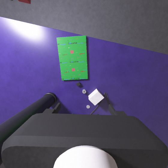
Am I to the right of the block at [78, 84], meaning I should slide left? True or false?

True

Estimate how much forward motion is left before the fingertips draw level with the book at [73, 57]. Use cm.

28

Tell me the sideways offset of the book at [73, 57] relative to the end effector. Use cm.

left 7

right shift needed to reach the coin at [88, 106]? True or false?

True

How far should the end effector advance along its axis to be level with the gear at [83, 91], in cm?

27

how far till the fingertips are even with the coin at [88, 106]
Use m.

0.28

